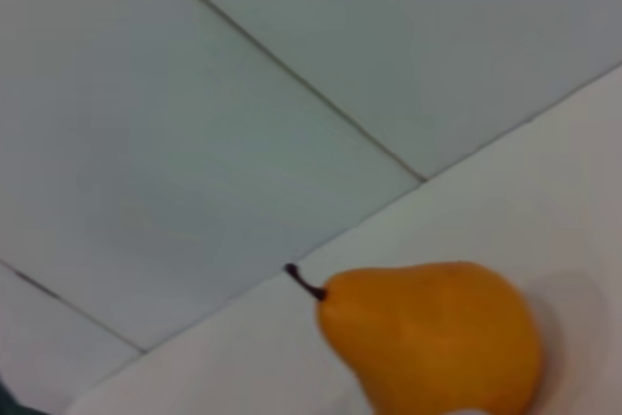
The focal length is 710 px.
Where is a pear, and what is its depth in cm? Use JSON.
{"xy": [437, 338], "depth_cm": 25.4}
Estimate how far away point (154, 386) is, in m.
0.59
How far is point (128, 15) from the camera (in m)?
0.40
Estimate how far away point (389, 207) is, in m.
0.46
